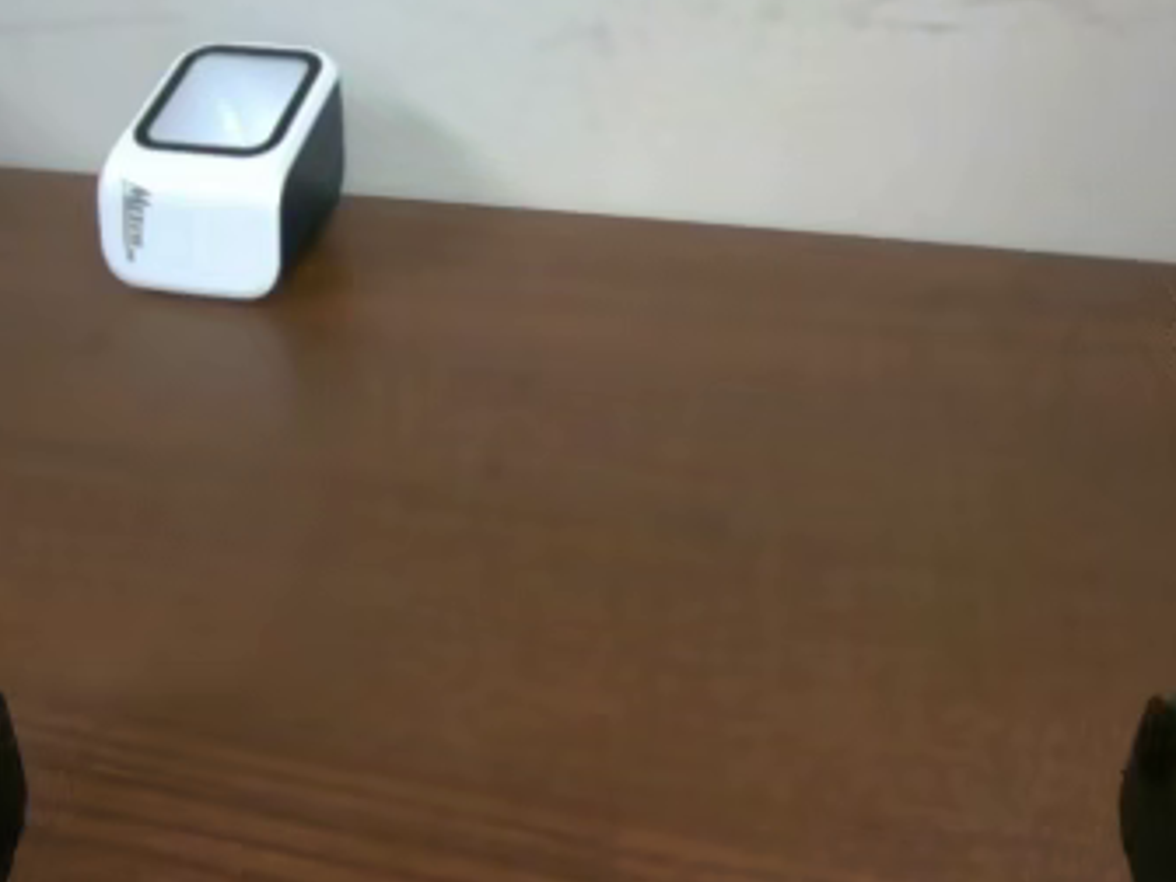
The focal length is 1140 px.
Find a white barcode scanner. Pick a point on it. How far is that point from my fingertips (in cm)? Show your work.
Where the fingertips would meet: pixel (565, 749), depth ≈ 9.5 cm
White barcode scanner: pixel (222, 173), depth ≈ 51.4 cm
Forward = object depth - fingertip depth = 51.4 - 9.5 = 41.9 cm
Right of the fingertips ≈ -15.6 cm
Down from the fingertips ≈ -10.7 cm
Total distance = sqrt(forward^2 + right^2 + down^2) = sqrt(41.9^2 + (-15.6)^2 + (-10.7)^2) = 46.0 cm
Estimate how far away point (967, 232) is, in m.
0.613
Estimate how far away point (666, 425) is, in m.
0.452
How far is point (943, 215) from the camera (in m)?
0.611
